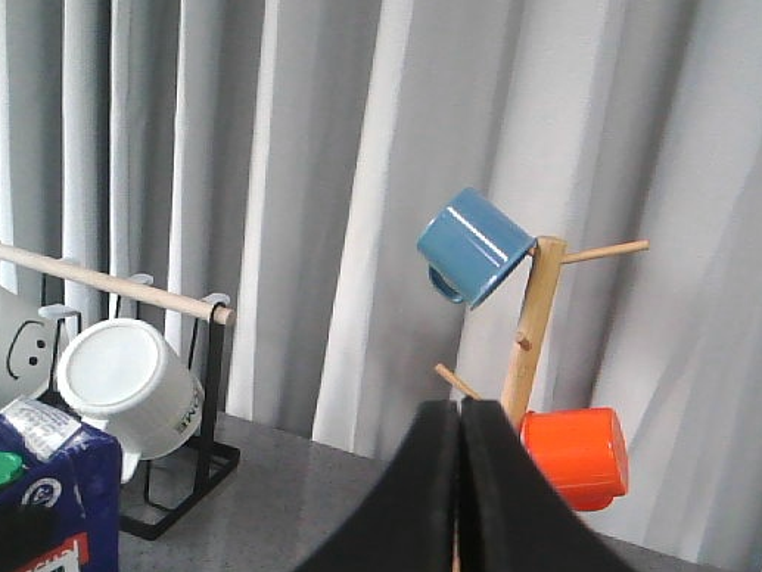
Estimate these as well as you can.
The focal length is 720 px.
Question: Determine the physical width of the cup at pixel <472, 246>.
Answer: Somewhere near 0.071 metres.

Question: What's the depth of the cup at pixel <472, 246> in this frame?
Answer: The camera is 0.530 metres from the cup at pixel <472, 246>.

